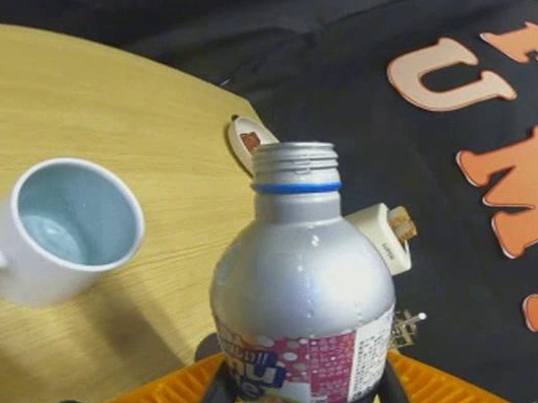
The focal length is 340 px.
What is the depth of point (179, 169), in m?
0.422
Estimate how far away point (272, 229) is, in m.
0.101
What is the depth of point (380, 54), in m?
0.783
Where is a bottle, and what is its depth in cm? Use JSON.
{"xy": [301, 300], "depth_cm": 9.1}
